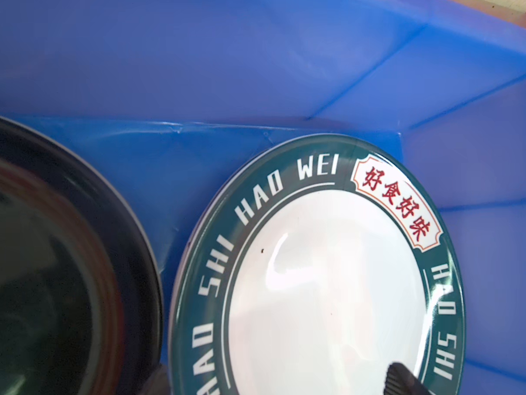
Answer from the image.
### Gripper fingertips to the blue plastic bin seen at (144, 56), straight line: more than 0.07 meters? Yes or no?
Yes.

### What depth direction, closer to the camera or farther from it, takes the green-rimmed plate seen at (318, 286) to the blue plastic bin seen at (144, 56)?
Closer.

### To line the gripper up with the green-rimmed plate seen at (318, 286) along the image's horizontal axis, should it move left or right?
Right.

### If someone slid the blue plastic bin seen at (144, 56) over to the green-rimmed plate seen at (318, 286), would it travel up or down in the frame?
Down.

